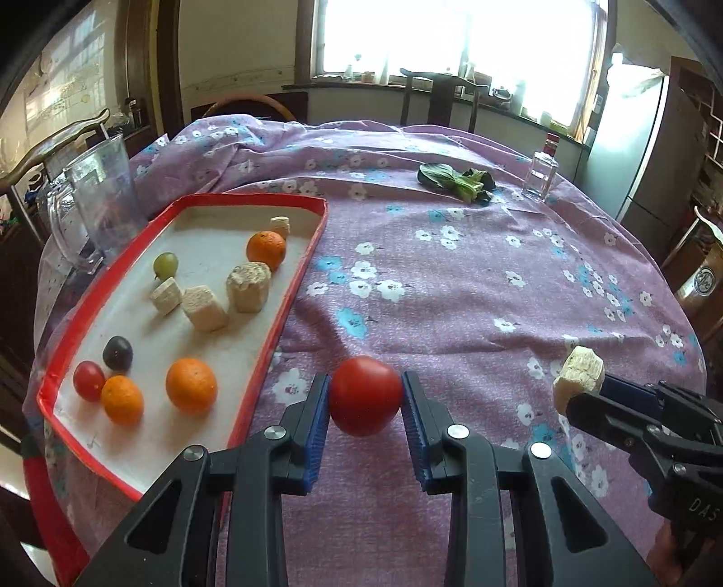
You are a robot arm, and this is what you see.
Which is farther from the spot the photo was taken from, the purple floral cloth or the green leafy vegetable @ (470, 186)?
the green leafy vegetable
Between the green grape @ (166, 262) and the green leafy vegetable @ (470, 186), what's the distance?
~402 mm
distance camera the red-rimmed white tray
~279 mm
